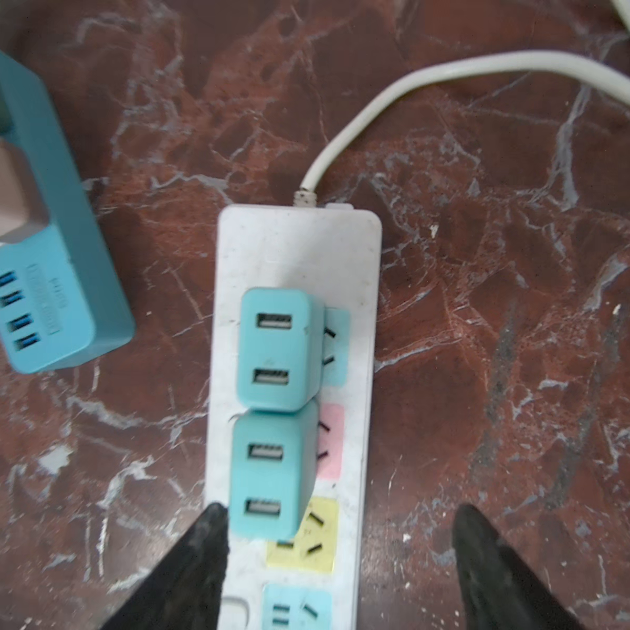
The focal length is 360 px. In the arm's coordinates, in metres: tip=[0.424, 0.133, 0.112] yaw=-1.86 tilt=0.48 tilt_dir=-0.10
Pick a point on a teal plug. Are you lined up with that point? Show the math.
Teal plug: pixel (269, 473)
Spot straight below the gripper: (347, 432)
Error right in the image ~ -0.025 m
Error up in the image ~ 0.000 m
Image right, in the arm's axes = (cos(yaw), sin(yaw)) = (cos(-1.86), sin(-1.86)) = (-0.285, -0.958)
Image up, in the arm's axes = (-sin(yaw), cos(yaw)) = (0.958, -0.285)
Move = error right * image right + error up * image up = -0.025 * (-0.285, -0.958) + 0.000 * (0.958, -0.285) = (0.007, 0.024) m
Goal = tip + move = (0.424, 0.133) + (0.007, 0.024) = (0.431, 0.157) m
Length of the move = sqrt(0.007**2 + 0.024**2) = 0.025 m
Lined up (within 0.02 m)? 0.025 >= 0.02, so no
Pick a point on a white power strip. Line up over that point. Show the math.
White power strip: pixel (297, 245)
Spot straight below the gripper: (347, 432)
Error right in the image ~ -0.023 m
Error up in the image ~ 0.083 m
Image right, in the arm's axes = (cos(yaw), sin(yaw)) = (cos(-1.86), sin(-1.86)) = (-0.285, -0.958)
Image up, in the arm's axes = (-sin(yaw), cos(yaw)) = (0.958, -0.285)
Move = error right * image right + error up * image up = -0.023 * (-0.285, -0.958) + 0.083 * (0.958, -0.285) = (0.086, -0.002) m
Goal = tip + move = (0.424, 0.133) + (0.086, -0.002) = (0.510, 0.131) m
Length of the move = sqrt(0.086**2 + (-0.002)**2) = 0.086 m
Lined up already (within 0.02 m)? 0.086 >= 0.02, so no
